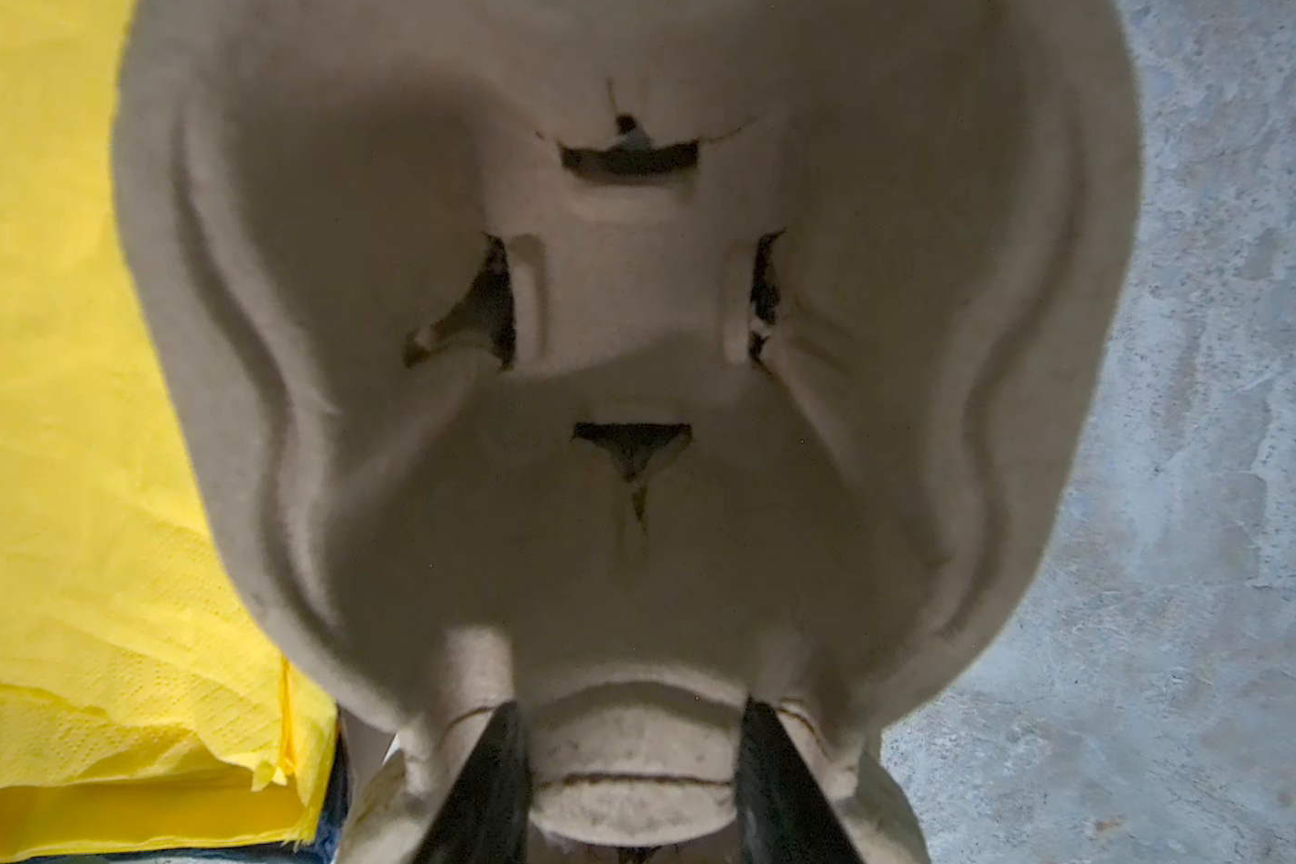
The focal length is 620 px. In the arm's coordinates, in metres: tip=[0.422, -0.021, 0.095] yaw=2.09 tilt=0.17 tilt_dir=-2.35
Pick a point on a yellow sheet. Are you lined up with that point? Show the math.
Yellow sheet: at (10, 681)
Where the gripper would land: (625, 739)
Offset right in the picture ≈ -0.158 m
Offset up in the picture ≈ -0.037 m (as if seen from straight overhead; perspective puts the point's pixel above the landing spot)
Picture right, in the arm's axes = (cos(yaw), sin(yaw)) = (cos(2.09), sin(2.09)) = (-0.496, 0.868)
Picture up, in the arm's axes = (-sin(yaw), cos(yaw)) = (-0.868, -0.496)
Move = offset right × picture right + offset up × picture up = -0.158 × (-0.496, 0.868) + (-0.037) × (-0.868, -0.496) = (0.110, -0.119) m
Goal = tip + move = (0.422, -0.021) + (0.110, -0.119) = (0.532, -0.140) m
Length of the move = √(0.110² + (-0.119)²) = 0.162 m
Lined up (within 0.02 m)? 0.162 ≥ 0.02, so no
